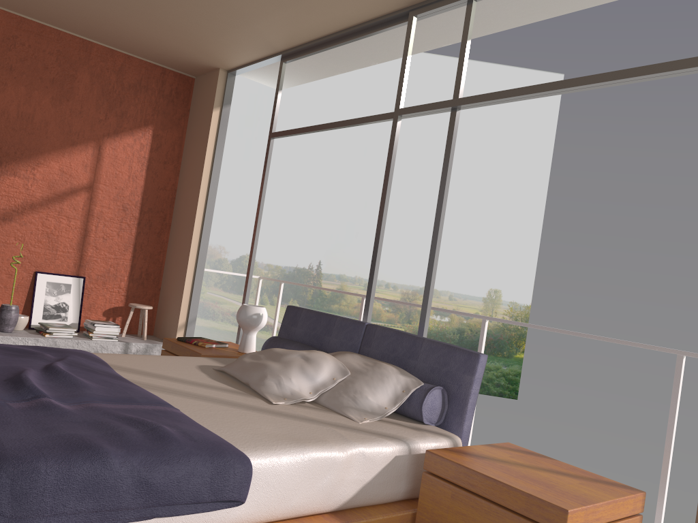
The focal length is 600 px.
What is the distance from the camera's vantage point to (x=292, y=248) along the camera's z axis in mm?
23142

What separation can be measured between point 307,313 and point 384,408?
1.29 m

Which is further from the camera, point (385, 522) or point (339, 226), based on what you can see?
point (339, 226)

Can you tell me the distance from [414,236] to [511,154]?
494cm

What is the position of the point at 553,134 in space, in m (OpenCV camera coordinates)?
(7.88, -4.91, 23.35)

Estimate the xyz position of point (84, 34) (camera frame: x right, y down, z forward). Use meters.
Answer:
(-2.57, -2.20, 5.86)

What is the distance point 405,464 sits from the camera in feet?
8.14

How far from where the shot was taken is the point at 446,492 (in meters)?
2.31

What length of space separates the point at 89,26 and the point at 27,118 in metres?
1.04

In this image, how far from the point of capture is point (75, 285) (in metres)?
6.02

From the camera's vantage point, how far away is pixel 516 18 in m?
4.19

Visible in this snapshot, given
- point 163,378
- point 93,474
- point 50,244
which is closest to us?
point 93,474

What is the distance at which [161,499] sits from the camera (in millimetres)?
1775

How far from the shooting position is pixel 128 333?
6426 mm

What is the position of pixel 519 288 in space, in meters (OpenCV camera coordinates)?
(6.51, 1.03, 23.14)

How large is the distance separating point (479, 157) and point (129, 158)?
61.4 ft

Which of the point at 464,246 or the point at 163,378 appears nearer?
the point at 163,378

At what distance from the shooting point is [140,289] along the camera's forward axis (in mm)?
6473

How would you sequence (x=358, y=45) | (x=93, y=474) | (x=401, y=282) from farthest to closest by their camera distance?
(x=401, y=282), (x=358, y=45), (x=93, y=474)

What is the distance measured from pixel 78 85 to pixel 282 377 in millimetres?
4409

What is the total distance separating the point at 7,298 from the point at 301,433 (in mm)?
4492

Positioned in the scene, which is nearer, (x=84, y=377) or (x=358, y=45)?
(x=84, y=377)

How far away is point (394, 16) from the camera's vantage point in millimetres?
4371
